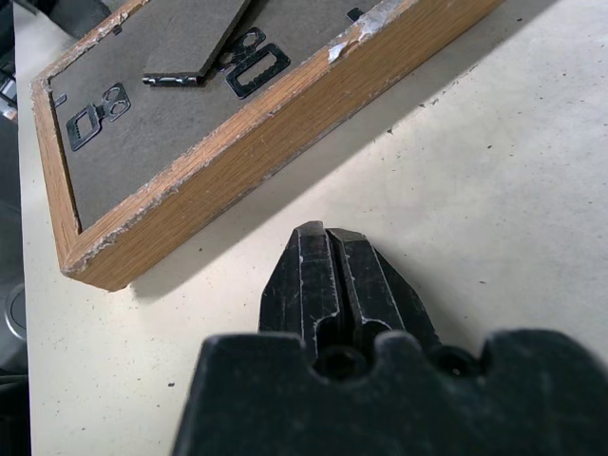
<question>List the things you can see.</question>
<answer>A black gripper, a wooden frame with a dark backing and metal hangers, and a pale, speckled surface.</answer>
<question>how far away is the surface at (33, 338) from the camera in this shot
Report lengths in millimeters. Reply in plain English.</question>
<answer>It's about 138 mm away.</answer>
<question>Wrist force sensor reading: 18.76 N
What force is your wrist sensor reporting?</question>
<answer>My wrist force sensor is reporting 18.76 N.</answer>
<question>Which of the fold-out stand @ (191, 37) and the surface at (49, 112) is at the front, depth-wise? Reply in plain English.</question>
<answer>It's the fold-out stand @ (191, 37).</answer>
<question>Estimate depth: the surface at (407, 226). Report lengths in millimeters. Reply in plain English.</question>
<answer>That's 113 mm.</answer>
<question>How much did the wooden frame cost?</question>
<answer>Can't tell from a photo.</answer>
<question>In the actual world, the fold-out stand @ (191, 37) is how far from the surface at (352, 147) (millimeters)? Reply in plain English.</question>
<answer>My estimate is 74 mm.</answer>
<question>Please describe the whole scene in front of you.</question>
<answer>Your black gripper points at a pale, speckled surface with its fingers close together. Beyond it, a worn wooden frame lies with its dark back facing up, showing metal hangers and a hinged flap. Some dark, unclear items are visible along the left edge.</answer>
